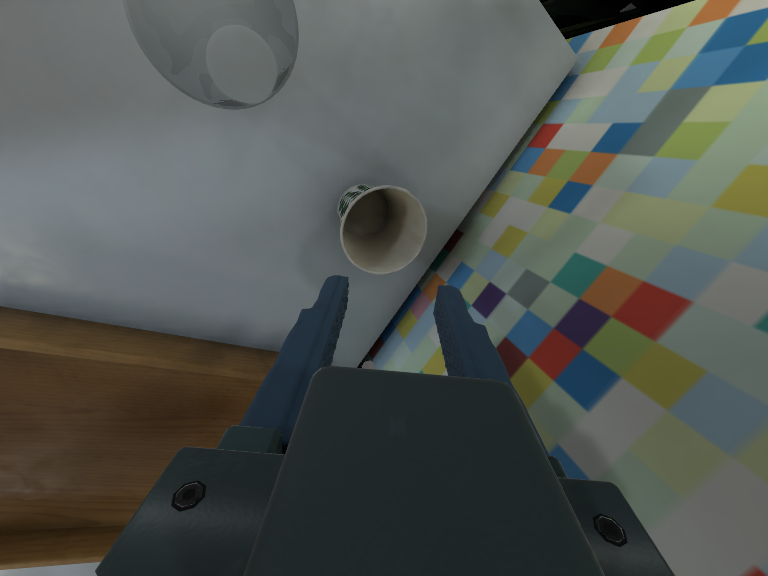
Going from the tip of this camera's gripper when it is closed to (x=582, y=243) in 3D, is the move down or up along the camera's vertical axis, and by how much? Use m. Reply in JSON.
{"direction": "up", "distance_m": 0.040}

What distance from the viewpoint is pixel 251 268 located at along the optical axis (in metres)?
0.341

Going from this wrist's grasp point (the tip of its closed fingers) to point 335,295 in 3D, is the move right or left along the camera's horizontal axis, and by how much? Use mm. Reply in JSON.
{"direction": "left", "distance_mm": 25}

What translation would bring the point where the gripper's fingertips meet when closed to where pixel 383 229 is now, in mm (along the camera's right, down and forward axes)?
(-5, -66, 180)

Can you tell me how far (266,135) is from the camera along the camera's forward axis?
0.964ft

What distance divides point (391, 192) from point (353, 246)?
0.062 m

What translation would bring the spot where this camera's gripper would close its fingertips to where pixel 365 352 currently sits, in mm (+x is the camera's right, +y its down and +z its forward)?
(-29, 82, 262)

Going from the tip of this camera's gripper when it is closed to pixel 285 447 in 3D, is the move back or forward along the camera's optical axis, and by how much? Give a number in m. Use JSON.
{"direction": "back", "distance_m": 0.094}

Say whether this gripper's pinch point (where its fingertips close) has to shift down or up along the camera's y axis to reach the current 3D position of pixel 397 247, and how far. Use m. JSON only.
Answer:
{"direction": "up", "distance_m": 0.043}

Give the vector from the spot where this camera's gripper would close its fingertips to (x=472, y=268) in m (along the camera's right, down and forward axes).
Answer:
(0.092, -0.025, 0.187)

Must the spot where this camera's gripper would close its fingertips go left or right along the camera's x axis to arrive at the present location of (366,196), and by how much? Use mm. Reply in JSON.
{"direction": "left", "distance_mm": 22}

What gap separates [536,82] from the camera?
343 mm

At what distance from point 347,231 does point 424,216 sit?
99 mm

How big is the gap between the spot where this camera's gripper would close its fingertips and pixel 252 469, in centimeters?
11.9

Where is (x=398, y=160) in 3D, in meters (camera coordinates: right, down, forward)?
(0.015, -0.132, 0.337)

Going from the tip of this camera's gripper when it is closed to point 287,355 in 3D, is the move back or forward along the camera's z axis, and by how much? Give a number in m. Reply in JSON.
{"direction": "back", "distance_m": 0.067}

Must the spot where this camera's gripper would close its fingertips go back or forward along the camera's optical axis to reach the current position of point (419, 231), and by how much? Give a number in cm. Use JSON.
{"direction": "forward", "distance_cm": 12.3}

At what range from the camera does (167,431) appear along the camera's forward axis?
1.265 feet

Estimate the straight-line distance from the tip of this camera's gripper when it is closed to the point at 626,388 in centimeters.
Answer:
15.6

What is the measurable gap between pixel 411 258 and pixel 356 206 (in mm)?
91
